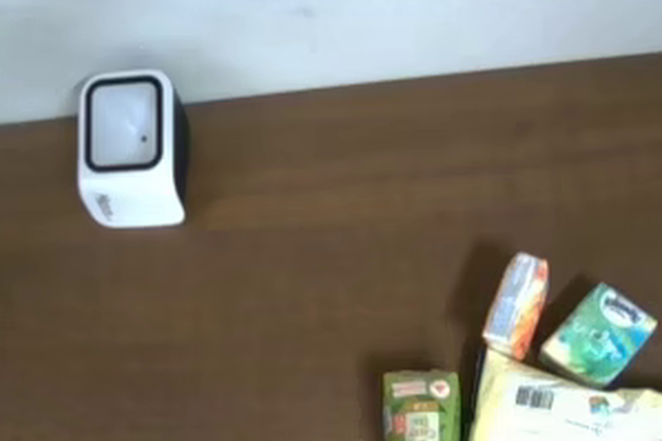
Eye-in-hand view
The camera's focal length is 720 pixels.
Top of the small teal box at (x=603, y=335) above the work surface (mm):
31
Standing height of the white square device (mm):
87
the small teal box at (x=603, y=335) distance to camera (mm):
541
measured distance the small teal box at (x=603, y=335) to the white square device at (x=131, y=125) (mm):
434
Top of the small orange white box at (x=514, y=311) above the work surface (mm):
57
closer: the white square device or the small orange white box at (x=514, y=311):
small orange white box
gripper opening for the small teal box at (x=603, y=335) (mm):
52
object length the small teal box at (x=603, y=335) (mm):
75
